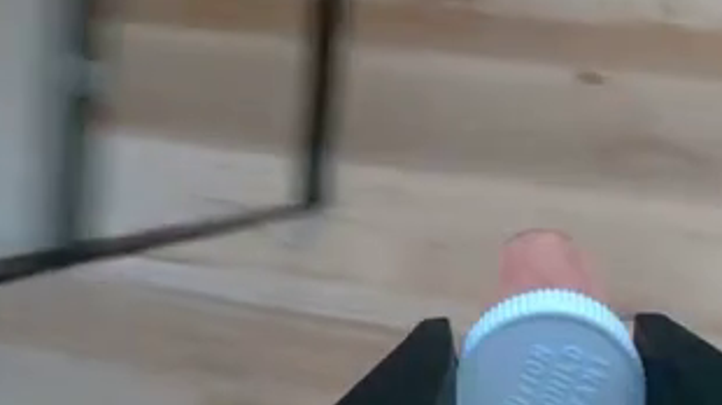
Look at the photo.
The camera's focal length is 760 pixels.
Along the viewing direction, how far away is the spot at column 43, row 89? (Unit: meters)
Answer:
roughly 0.325 m
Along the viewing direction, how far away is the spot at column 436, row 350? (Unit: meters)
Answer:
roughly 0.093 m
Along the viewing direction, how far away is the spot at column 667, row 108? (Unit: meters)
Answer:
roughly 0.257 m
Along the viewing direction, how far away is the spot at column 623, row 52? (Unit: meters)
Answer:
roughly 0.261 m
Along the viewing direction, how far away is the spot at column 685, row 217? (Unit: meters)
Answer:
roughly 0.257 m
Along the viewing direction, how far away is the spot at column 143, row 250? (Unit: meters)
Answer:
roughly 0.317 m
What's the distance to the spot at column 159, row 50 from the camera position? (Unit: meters)
Answer:
roughly 0.310 m
